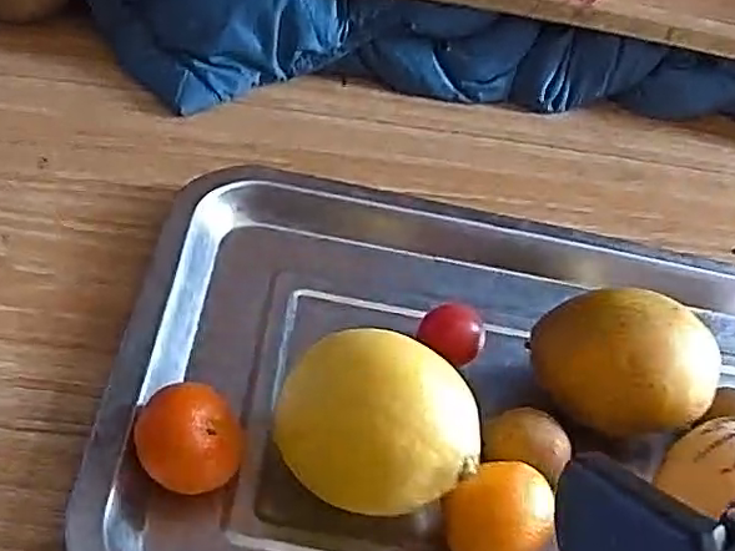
Give me the width of the small orange at (187,433), please. Approx. 32 millimeters.
Would you say the small orange at (187,433) or the tomato at (457,321) is farther from the camera? The tomato.
Does the lemon-shaped fruit at (374,416) fit in 40 millimeters of space side to side? No.
I'm trying to tell which is farther from the camera, the lemon-shaped fruit at (374,416) or the tray. The tray.
